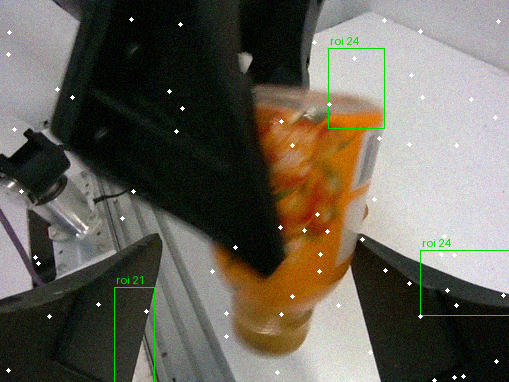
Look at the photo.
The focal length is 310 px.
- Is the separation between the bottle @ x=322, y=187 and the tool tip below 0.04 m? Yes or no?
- no
